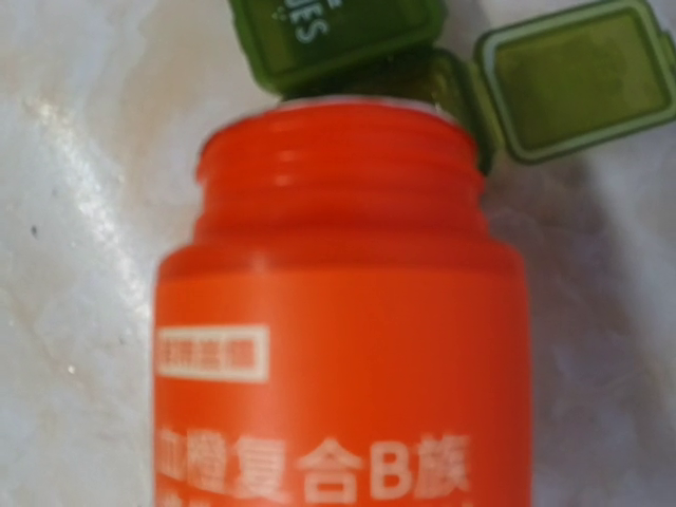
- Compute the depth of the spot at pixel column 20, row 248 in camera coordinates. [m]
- 0.136 metres
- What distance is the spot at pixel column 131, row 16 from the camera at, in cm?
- 13.1 centimetres
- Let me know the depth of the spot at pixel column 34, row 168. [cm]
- 13.5 centimetres
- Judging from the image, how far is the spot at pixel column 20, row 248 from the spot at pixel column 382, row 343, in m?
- 0.126 metres
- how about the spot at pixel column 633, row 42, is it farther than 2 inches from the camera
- Yes
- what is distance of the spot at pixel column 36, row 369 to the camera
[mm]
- 138 millimetres
